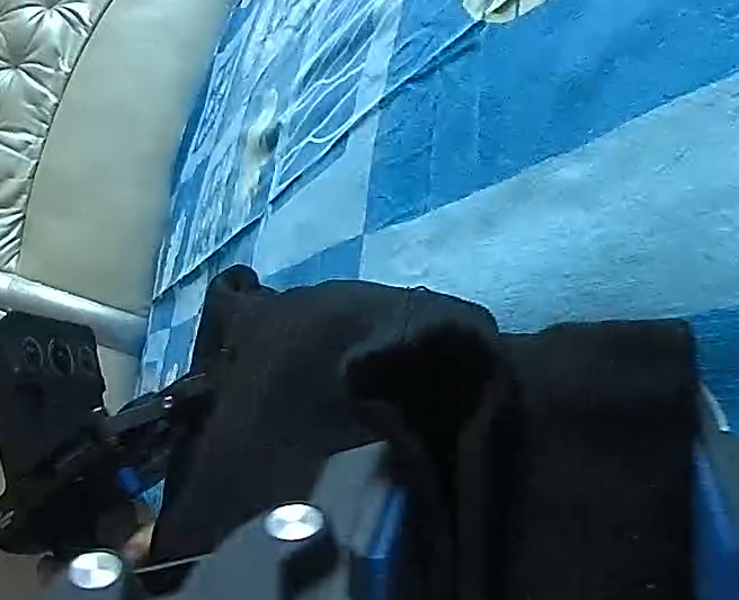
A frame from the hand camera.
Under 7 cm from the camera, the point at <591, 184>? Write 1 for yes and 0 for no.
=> 0
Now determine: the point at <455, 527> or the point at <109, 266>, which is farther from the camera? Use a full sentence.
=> Depth comparison of the point at <455, 527> and the point at <109, 266>: the farther is the point at <109, 266>.
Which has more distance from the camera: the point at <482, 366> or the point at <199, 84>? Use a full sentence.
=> Of the point at <199, 84> and the point at <482, 366>, the more distant from the viewpoint is the point at <199, 84>.
